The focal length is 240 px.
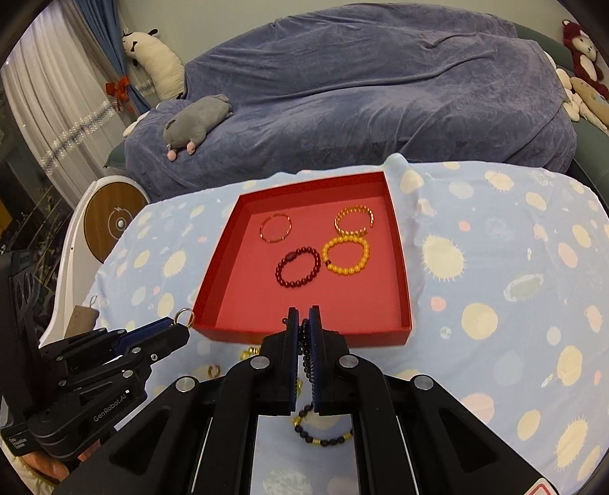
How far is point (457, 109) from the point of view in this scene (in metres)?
0.639

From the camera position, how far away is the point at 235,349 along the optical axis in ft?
0.886

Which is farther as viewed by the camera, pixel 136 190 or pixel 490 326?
pixel 136 190

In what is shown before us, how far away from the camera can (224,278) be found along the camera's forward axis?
0.335m

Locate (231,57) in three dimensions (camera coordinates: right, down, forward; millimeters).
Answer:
(-441, -1155, 1073)

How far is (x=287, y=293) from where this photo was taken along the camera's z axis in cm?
30.3

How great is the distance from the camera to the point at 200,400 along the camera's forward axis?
2.38 inches

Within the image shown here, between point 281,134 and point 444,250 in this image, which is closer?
point 444,250

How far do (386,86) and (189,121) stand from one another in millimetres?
940

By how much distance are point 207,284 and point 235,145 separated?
80.7cm

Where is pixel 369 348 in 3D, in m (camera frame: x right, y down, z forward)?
(0.068, 0.105, 0.229)

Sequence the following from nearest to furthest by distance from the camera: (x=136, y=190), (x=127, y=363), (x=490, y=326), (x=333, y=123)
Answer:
1. (x=127, y=363)
2. (x=490, y=326)
3. (x=333, y=123)
4. (x=136, y=190)

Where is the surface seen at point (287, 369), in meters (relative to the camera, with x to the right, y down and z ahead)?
(-0.006, 0.042, 0.076)

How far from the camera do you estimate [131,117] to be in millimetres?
1222

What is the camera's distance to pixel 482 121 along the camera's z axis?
0.600 meters

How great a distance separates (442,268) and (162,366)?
0.404m

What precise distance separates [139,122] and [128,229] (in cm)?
95.0

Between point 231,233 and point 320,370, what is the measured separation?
0.322m

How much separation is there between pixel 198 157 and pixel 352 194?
901mm

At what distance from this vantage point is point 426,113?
2.219ft

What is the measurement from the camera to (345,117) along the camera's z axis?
2.539 ft

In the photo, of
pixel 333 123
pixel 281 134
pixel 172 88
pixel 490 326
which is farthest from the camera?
pixel 172 88
